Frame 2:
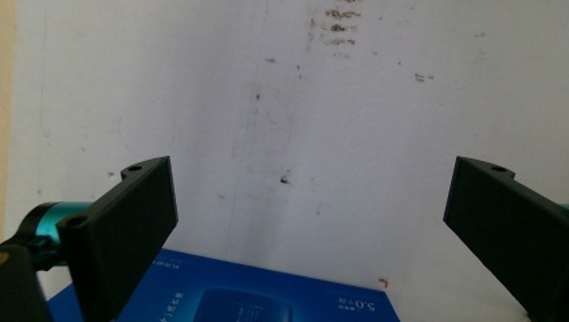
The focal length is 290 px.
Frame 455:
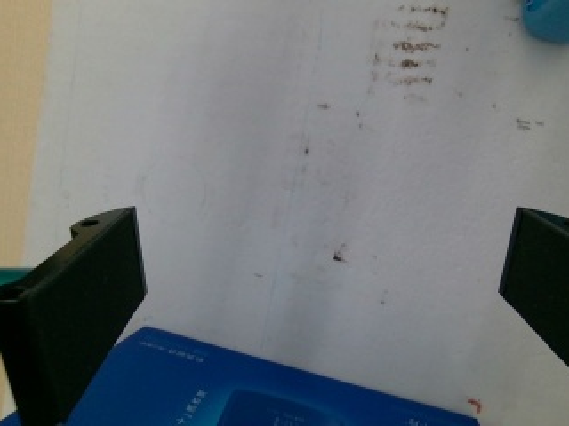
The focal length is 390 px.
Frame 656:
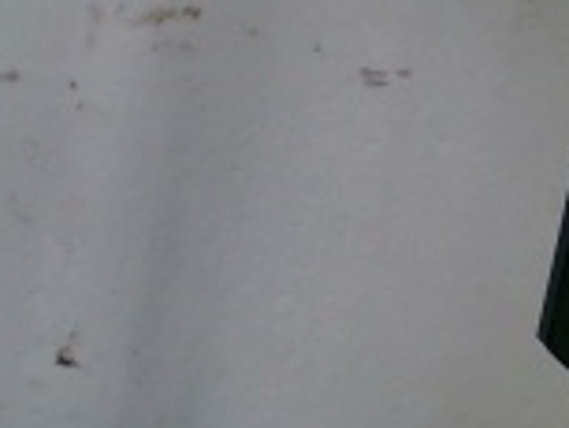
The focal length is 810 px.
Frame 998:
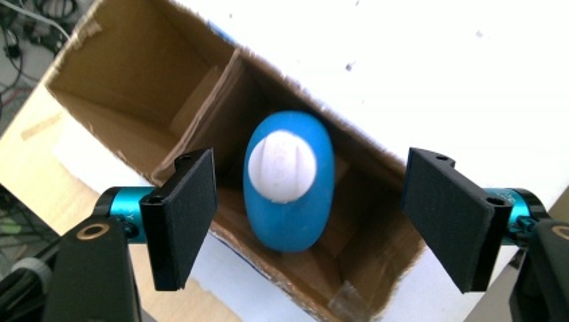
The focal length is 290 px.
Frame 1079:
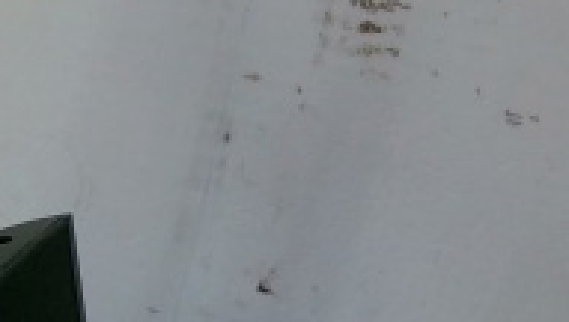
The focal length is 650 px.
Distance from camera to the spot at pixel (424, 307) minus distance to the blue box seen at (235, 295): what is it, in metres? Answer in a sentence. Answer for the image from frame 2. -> Along the viewing axis, the spot at pixel (424, 307) lies beyond the blue box seen at (235, 295) by 0.053 meters.
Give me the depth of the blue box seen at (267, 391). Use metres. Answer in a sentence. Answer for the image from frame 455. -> Along the camera's viewing axis, the blue box seen at (267, 391) is 0.239 meters out.
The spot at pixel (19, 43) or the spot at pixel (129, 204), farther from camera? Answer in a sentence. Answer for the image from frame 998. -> Of the spot at pixel (19, 43) and the spot at pixel (129, 204), the camera is farther from the spot at pixel (19, 43).
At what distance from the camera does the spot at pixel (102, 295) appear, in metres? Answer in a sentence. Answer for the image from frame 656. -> The range from the camera to the spot at pixel (102, 295) is 0.279 meters.
